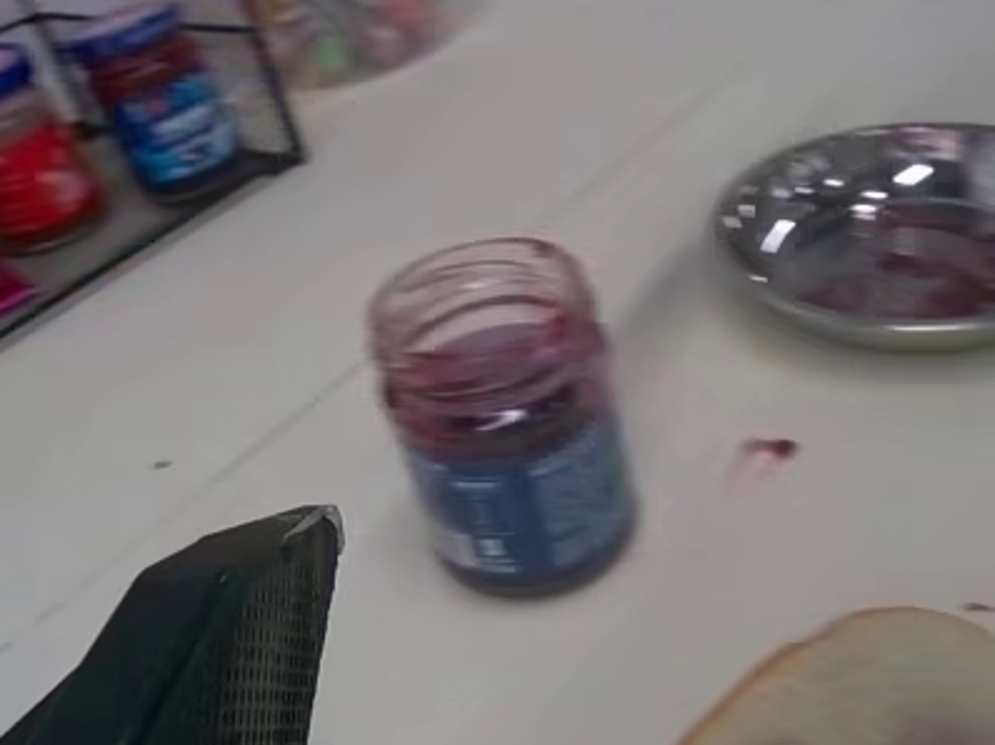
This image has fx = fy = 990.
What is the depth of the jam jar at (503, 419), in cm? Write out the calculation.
True size ≈ 5.1 cm
Opposite edges: (398, 441), (614, 398)
Size in pixels = √((614 - 398)² + (441 - 398)²) = 220 px
Depth = focal length × true size / size in pixels = 990 × 5.1 / 220 = 22.9 cm
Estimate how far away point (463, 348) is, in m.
0.211
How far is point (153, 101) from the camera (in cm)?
44.4
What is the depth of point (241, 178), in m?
0.482
